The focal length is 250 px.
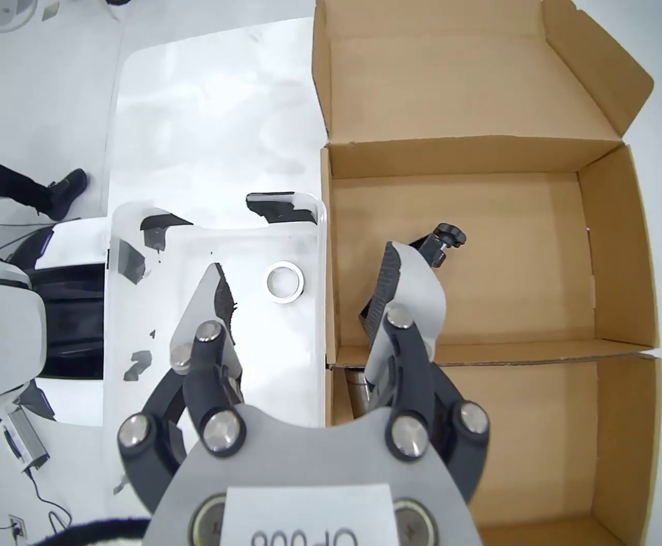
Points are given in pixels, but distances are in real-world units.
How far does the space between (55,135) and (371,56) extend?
1.661 metres

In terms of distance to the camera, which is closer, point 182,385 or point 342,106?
point 182,385

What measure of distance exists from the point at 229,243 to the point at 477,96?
33.1 cm

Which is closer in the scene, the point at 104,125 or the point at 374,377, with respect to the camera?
the point at 374,377

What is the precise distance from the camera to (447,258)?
281mm

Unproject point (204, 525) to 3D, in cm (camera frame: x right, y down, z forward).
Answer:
(-2.2, 5.1, 4.5)

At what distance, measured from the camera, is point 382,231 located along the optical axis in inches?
11.48

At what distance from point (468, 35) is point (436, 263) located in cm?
33.0

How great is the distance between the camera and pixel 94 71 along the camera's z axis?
3.813 ft

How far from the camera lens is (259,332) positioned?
0.968 feet

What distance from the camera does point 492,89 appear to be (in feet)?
0.844

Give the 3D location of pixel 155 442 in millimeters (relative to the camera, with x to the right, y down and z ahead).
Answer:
(-42, 47, 62)

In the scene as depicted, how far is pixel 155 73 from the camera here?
14.27 inches

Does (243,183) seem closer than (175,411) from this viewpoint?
No

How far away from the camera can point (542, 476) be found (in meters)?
0.243

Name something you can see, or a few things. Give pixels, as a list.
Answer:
- metal ring (285,279)

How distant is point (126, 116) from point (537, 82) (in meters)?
0.546

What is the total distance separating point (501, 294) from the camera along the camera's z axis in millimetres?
270
